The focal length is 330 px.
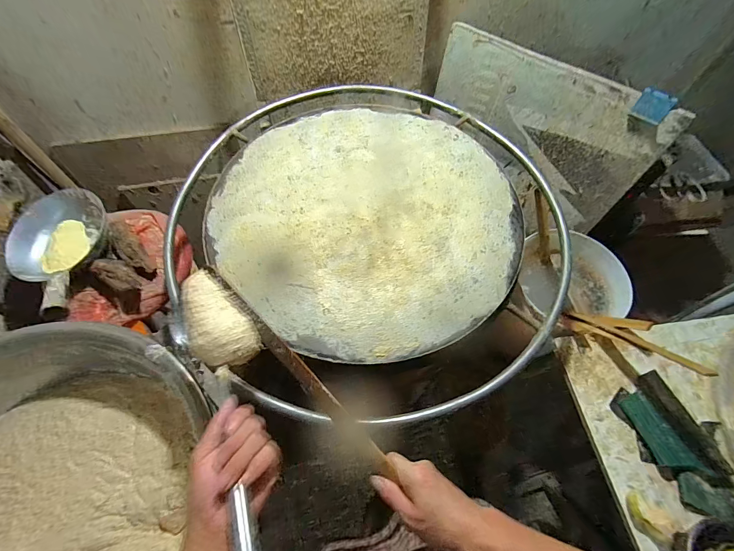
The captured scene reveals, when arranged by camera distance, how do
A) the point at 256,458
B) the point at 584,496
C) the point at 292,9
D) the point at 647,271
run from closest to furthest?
the point at 256,458, the point at 292,9, the point at 584,496, the point at 647,271

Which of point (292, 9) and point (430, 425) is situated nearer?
point (292, 9)

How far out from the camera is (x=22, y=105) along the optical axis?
852 millimetres

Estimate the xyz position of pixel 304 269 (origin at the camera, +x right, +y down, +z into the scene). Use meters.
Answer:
(-0.116, -0.012, 0.615)

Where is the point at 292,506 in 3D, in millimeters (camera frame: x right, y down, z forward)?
(-252, 779, 1122)

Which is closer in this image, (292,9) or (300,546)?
(292,9)

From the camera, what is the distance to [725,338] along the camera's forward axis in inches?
28.98

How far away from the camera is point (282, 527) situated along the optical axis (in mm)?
1082

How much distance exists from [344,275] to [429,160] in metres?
0.344

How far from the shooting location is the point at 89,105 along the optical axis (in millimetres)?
903

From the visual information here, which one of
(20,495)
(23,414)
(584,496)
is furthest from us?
(584,496)

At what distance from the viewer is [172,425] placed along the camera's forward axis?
2.092ft

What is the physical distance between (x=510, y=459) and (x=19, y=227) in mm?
1627

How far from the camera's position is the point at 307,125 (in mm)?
795

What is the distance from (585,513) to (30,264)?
1.689 metres

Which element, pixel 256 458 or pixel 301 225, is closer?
pixel 256 458

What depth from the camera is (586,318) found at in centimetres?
77.1

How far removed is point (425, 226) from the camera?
0.660 metres

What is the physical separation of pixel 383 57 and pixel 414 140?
0.357 metres

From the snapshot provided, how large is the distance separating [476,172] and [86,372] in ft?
2.944

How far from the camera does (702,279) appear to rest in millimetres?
1268

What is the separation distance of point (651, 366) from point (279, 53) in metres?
1.172

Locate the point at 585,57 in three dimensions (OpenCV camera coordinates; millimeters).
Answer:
(698, -694, 1057)
